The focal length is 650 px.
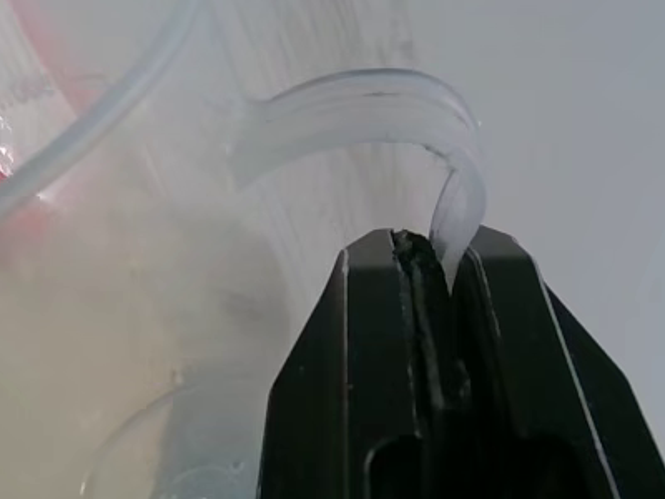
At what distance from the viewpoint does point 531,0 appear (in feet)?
1.73

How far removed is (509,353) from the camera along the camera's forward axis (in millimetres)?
62

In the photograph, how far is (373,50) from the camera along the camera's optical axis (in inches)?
22.21

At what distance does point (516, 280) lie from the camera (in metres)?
0.07

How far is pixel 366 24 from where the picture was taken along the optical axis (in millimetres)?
554

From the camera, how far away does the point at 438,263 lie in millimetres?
73

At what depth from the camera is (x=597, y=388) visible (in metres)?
0.06

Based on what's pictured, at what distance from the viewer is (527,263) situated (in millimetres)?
72

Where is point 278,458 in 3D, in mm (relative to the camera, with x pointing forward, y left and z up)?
(60, 5, -19)

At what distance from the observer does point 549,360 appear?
62mm
